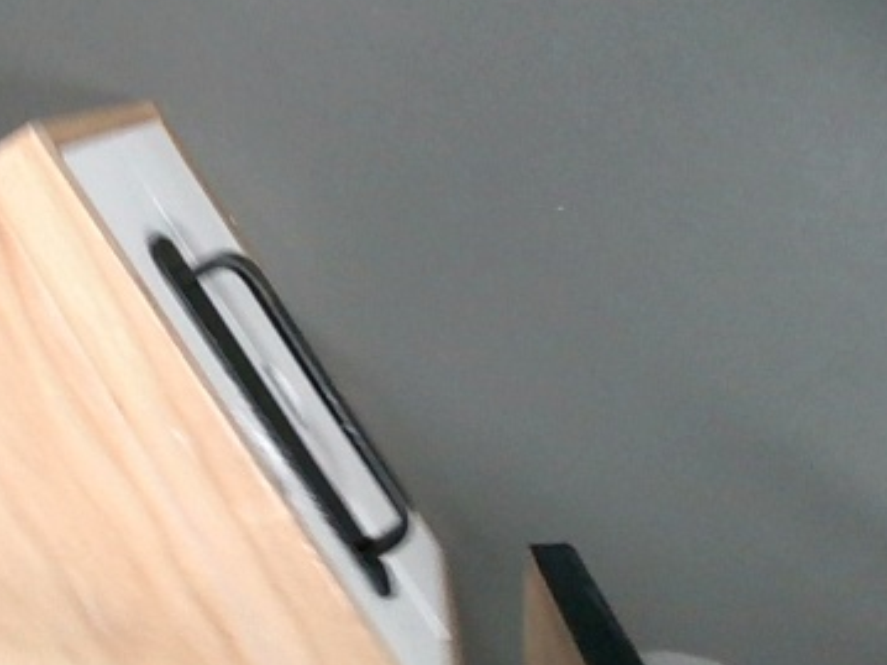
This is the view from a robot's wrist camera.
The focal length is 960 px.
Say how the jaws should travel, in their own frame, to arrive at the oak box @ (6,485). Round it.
left by 12 cm; down by 6 cm; forward by 24 cm
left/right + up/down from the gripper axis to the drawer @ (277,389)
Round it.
left by 1 cm; down by 4 cm
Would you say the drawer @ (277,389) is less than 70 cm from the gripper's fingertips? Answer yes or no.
yes
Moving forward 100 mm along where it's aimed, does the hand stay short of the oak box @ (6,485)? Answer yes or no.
yes
